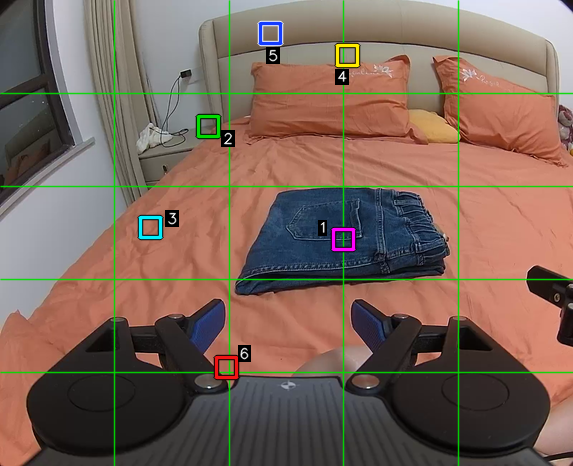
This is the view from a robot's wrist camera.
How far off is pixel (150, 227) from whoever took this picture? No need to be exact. 589 mm
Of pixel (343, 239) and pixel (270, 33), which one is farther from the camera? Pixel (270, 33)
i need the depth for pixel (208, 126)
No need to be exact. 1491 mm
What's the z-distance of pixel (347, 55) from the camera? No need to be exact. 1010 mm
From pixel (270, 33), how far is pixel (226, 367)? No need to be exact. 1415 mm
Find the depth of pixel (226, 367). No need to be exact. 317 mm
